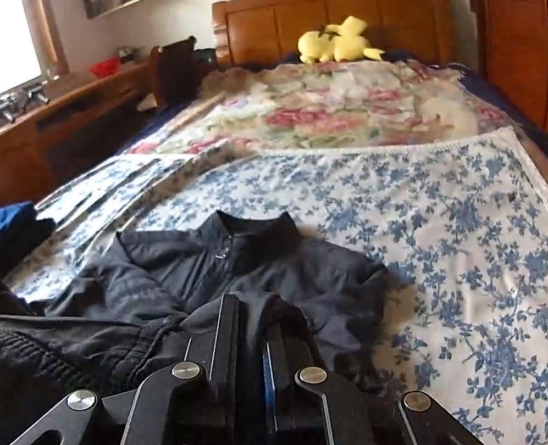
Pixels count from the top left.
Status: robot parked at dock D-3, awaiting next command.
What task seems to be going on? The gripper seems to be handling or folding dark clothing on a bed.
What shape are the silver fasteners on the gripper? The silver fasteners are round.
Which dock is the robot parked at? The robot is parked at dock D-3.
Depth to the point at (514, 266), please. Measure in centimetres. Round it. 42
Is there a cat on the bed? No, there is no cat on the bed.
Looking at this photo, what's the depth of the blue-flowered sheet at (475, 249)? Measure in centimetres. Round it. 48
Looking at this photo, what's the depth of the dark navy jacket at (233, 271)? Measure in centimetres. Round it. 51
